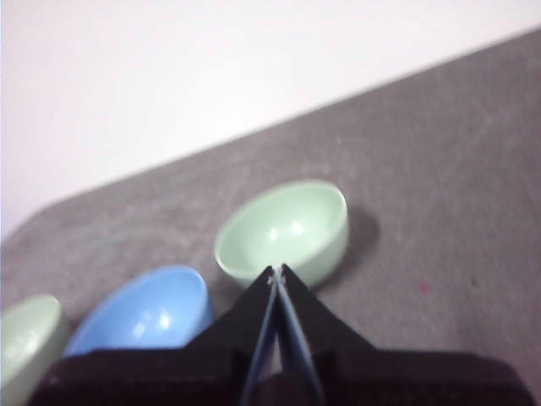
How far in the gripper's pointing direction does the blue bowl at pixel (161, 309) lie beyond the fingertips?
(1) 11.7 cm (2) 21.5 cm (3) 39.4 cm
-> (2) 21.5 cm
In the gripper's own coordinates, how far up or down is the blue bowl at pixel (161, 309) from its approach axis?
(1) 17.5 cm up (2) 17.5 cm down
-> (2) 17.5 cm down
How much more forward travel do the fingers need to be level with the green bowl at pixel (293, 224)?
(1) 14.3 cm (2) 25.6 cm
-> (2) 25.6 cm
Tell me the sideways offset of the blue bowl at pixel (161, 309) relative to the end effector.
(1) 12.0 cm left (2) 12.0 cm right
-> (1) 12.0 cm left
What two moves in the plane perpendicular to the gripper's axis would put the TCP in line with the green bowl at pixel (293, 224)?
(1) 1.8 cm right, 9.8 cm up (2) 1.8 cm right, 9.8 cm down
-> (2) 1.8 cm right, 9.8 cm down
